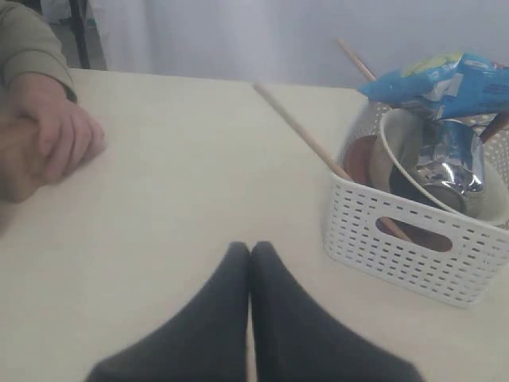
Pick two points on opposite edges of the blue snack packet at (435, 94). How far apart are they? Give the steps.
True size: about 5.0 cm
Endpoints: (431, 58), (438, 118)
Size in the image = sqrt((438 - 431)^2 + (118 - 58)^2) = 60 px
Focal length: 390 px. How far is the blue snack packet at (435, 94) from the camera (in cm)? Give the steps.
Depth = focal length * true size / size in the image = 390 * 5.0 / 60 = 32.5 cm
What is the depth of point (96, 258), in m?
0.349
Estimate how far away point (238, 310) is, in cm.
7.8
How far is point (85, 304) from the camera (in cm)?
31.2
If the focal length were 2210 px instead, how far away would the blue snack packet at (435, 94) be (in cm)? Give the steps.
Depth = focal length * true size / size in the image = 2210 * 5.0 / 60 = 184.2 cm
